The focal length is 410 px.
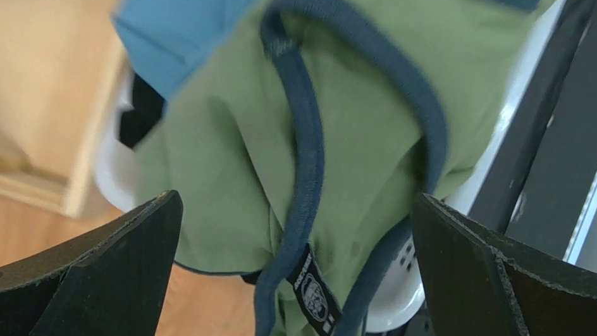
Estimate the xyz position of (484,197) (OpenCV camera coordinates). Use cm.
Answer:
(17.4, 2.8, 38.3)

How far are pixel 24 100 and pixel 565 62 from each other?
0.543 m

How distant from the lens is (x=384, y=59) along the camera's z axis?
199mm

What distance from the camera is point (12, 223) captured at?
1.414 ft

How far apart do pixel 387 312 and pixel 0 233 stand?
404mm

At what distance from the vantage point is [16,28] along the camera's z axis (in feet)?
1.412

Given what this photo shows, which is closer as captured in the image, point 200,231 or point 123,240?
point 123,240

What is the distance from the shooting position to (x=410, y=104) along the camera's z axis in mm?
210

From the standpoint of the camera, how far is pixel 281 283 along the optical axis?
25.8cm

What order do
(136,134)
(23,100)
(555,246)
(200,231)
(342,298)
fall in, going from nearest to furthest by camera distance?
(200,231)
(342,298)
(136,134)
(555,246)
(23,100)

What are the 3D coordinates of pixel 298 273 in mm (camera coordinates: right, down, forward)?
(0, 62, 247)

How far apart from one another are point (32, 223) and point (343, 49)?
394 millimetres

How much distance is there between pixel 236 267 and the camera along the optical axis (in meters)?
0.256

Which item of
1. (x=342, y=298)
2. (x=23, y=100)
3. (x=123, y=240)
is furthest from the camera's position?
(x=23, y=100)

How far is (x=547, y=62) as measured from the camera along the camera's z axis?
0.379 m

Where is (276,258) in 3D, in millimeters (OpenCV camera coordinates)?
(-13, 52, 240)

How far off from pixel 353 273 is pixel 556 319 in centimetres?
18.8

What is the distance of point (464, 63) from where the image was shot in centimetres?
21.2

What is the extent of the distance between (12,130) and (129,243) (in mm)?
421

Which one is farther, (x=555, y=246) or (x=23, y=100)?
(x=23, y=100)

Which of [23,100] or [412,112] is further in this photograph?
[23,100]

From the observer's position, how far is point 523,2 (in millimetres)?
214
